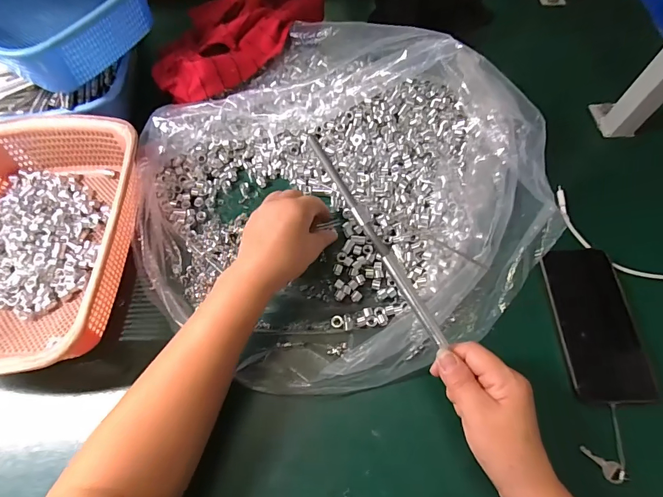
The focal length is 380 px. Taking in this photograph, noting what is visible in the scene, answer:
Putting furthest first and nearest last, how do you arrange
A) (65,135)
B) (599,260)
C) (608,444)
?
(65,135) → (599,260) → (608,444)

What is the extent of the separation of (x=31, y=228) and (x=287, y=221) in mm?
313

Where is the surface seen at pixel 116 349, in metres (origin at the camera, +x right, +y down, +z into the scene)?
(-0.230, 0.108, 0.411)

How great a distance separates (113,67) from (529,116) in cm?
50.8

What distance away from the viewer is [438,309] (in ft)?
1.34

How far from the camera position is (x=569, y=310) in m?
0.40

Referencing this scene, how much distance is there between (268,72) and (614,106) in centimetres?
45.8

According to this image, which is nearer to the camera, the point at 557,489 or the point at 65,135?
the point at 557,489

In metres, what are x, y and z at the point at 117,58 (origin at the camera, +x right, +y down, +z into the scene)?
(-0.269, -0.240, 0.484)

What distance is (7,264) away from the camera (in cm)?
43.0

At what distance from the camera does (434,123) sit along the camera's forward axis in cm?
48.1

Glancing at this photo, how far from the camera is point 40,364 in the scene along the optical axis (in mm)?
320

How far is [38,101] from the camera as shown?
477 mm

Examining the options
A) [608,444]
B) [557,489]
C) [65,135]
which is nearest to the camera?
[557,489]

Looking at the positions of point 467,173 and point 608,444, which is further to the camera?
point 467,173

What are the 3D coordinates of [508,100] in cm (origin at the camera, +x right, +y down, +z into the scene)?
(19.5, -16.3, 42.2)

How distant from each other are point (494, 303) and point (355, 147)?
249mm

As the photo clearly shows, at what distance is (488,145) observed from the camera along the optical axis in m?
0.46

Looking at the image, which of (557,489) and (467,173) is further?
(467,173)

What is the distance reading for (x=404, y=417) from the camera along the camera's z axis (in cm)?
37.5

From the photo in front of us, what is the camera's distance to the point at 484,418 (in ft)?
0.98

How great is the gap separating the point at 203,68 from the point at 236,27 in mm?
89

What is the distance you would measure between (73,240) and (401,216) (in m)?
0.38
